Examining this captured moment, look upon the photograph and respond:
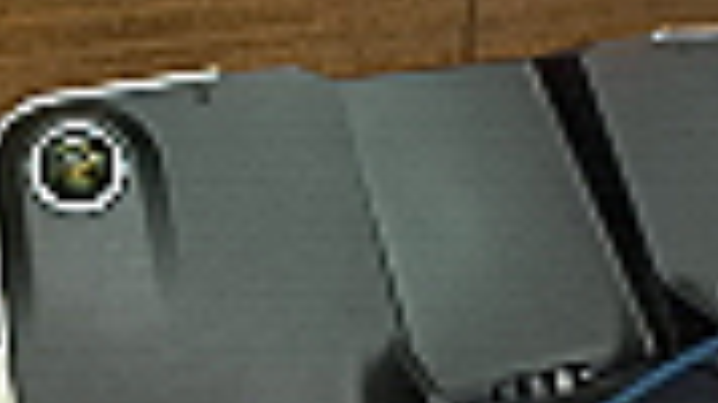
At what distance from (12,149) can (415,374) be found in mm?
271

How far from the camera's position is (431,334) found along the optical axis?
1.560ft

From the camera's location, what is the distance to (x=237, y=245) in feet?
1.447

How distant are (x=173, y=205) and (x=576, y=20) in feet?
2.261

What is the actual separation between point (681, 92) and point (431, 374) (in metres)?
0.301

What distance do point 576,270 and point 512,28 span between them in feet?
1.573

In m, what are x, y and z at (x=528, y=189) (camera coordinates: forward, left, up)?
(0.544, -0.124, 0.008)

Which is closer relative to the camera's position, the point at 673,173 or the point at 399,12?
the point at 673,173

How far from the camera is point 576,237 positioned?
536 mm

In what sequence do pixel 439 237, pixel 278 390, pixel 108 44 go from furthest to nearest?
1. pixel 108 44
2. pixel 439 237
3. pixel 278 390

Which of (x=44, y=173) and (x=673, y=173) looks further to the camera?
(x=673, y=173)

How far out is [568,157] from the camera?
56.4 cm

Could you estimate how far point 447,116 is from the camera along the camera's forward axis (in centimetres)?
55.3

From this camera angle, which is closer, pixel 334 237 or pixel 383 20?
pixel 334 237

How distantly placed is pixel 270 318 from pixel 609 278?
254mm

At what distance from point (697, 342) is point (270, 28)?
60.0cm

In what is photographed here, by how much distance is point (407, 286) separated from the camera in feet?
1.595

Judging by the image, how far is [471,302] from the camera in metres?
0.494

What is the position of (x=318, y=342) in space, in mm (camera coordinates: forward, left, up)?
(430, 24, -84)

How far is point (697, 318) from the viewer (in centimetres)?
50.2

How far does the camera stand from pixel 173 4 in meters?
0.859

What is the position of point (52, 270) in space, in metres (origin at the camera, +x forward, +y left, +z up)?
(0.408, 0.174, -0.039)

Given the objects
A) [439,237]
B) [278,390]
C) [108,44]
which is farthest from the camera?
[108,44]
